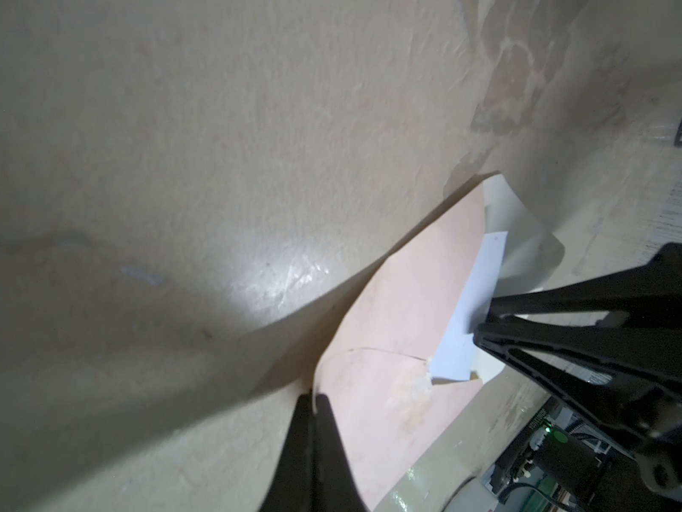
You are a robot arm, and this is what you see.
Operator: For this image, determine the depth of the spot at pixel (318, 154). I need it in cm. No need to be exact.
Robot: 8 cm.
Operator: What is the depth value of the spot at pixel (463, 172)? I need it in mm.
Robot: 121 mm.
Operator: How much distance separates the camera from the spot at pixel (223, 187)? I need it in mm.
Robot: 64 mm.
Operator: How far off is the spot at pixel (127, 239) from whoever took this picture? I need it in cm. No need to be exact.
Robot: 6 cm.
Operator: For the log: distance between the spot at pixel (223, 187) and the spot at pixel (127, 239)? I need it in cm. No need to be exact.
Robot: 2 cm.
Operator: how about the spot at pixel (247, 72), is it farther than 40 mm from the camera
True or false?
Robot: True.
